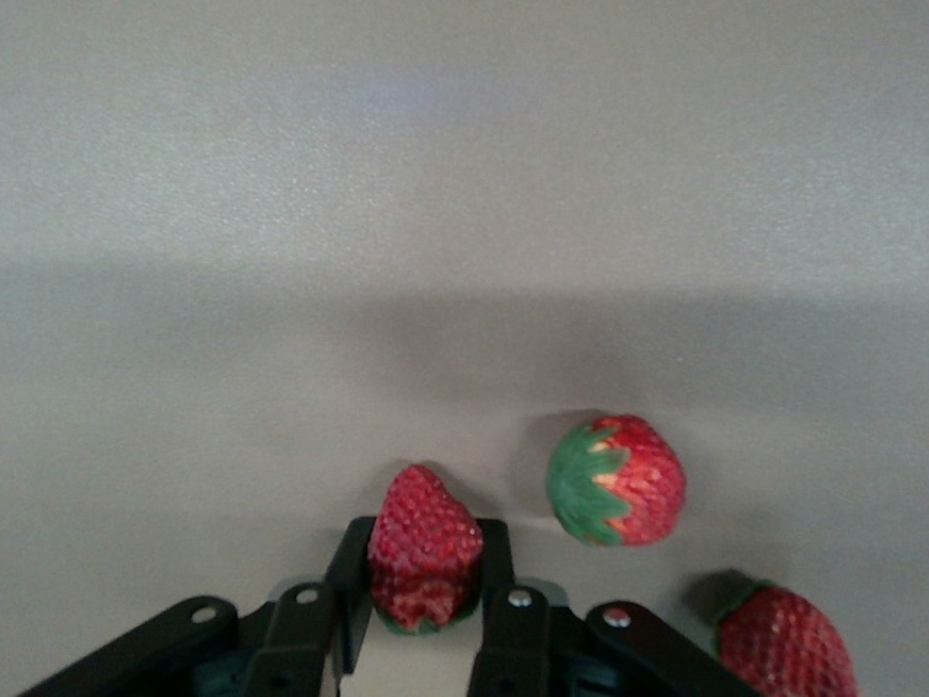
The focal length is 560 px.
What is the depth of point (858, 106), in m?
0.132
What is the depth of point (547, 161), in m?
0.137
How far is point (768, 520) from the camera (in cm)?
14.9
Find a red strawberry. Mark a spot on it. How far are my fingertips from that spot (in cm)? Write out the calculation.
Where the fingertips would meet: at (431, 555), depth ≈ 16.4 cm
Red strawberry: at (427, 540), depth ≈ 13.3 cm
Forward = object depth − fingertip depth = 13.3 − 16.4 = -3.1 cm
Right of the fingertips ≈ 0.1 cm
Down from the fingertips ≈ -1.5 cm
Total distance = √(forward² + right² + down²) = √((-3.1)² + 0.1² + (-1.5)²) = 3.4 cm
